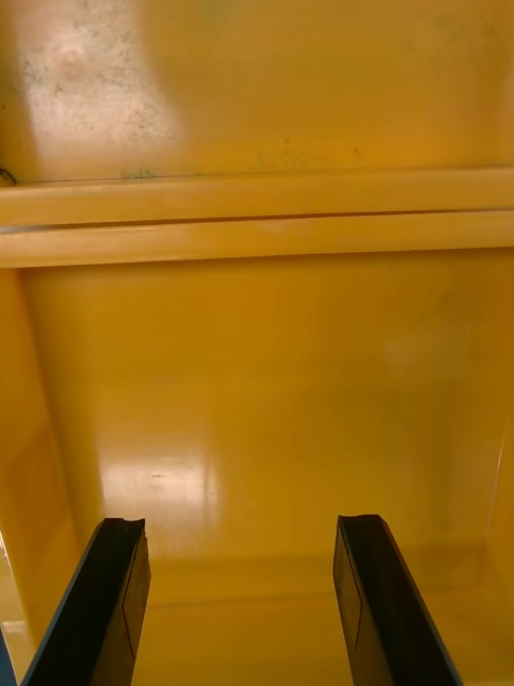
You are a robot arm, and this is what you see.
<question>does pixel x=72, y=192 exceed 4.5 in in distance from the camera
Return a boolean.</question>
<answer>True</answer>
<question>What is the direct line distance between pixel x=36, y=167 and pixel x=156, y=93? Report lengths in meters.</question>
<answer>Around 0.076 m</answer>
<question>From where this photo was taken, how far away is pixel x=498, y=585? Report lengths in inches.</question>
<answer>Around 12.6 in</answer>
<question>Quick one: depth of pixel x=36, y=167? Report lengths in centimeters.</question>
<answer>Around 22.0 cm</answer>
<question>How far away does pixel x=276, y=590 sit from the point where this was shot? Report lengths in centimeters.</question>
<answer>Around 32.7 cm</answer>
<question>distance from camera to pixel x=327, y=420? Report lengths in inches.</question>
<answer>Around 11.0 in</answer>
